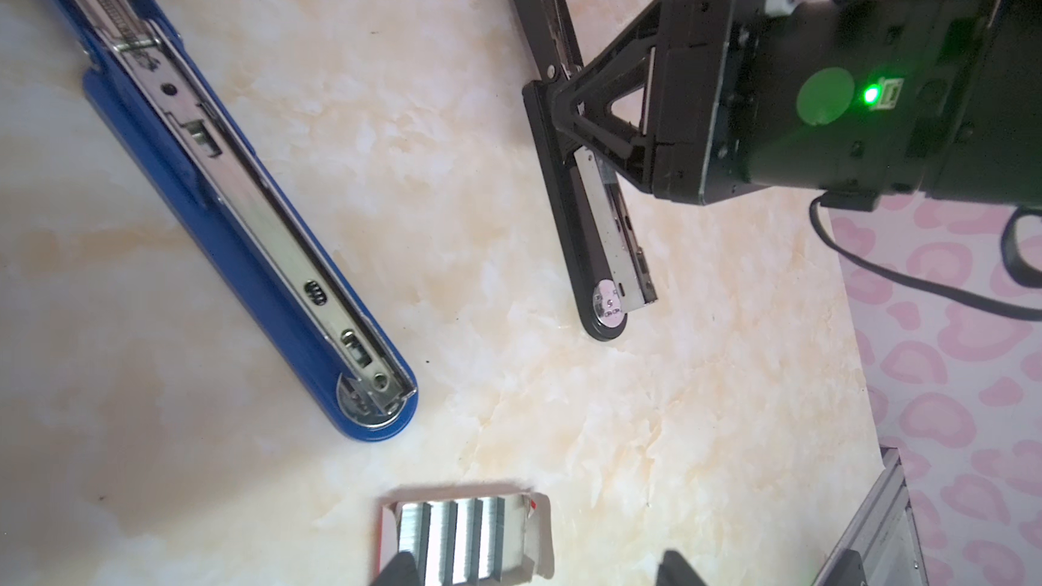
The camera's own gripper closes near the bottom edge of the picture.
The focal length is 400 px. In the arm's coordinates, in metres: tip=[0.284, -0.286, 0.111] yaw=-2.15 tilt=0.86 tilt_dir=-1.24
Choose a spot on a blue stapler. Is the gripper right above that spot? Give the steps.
Blue stapler: at (246, 220)
Spot straight below the gripper: (394, 505)
Gap right in the image ≈ -0.062 m
Gap up in the image ≈ 0.096 m
Image right, in the arm's axes = (cos(yaw), sin(yaw)) = (cos(-2.15), sin(-2.15)) = (-0.547, -0.837)
Image up, in the arm's axes = (-sin(yaw), cos(yaw)) = (0.837, -0.547)
Move = gap right × image right + gap up × image up = -0.062 × (-0.547, -0.837) + 0.096 × (0.837, -0.547) = (0.114, -0.001) m
New position = tip + move = (0.284, -0.286) + (0.114, -0.001) = (0.398, -0.287) m
Distance to move = √(0.114² + (-0.001)²) = 0.114 m
Lined up (within 0.02 m)? 0.114 ≥ 0.02, so no
